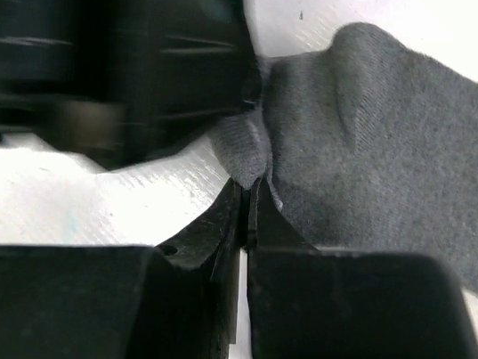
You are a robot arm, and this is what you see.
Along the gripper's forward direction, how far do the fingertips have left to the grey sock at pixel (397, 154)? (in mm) 14 mm
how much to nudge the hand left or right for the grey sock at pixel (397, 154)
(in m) Right 0.065 m
